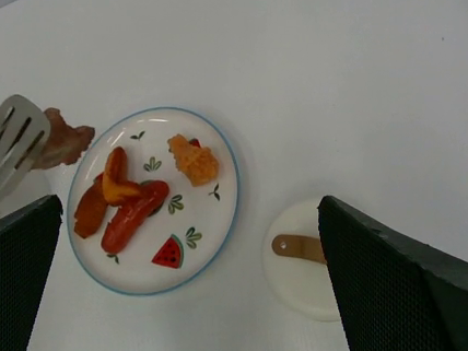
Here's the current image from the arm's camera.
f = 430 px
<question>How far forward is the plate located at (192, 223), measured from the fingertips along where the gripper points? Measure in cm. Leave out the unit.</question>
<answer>13.7</answer>
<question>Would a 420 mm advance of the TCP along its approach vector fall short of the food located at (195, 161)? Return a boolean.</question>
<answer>false</answer>
